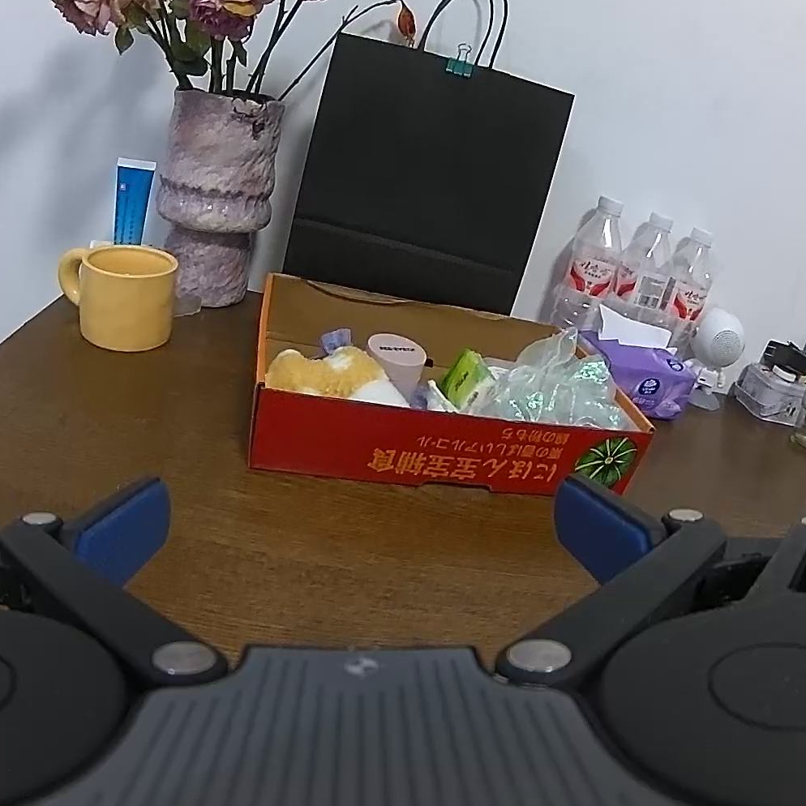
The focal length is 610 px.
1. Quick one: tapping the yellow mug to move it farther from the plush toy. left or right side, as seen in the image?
right
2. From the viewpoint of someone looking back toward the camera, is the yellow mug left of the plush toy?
no
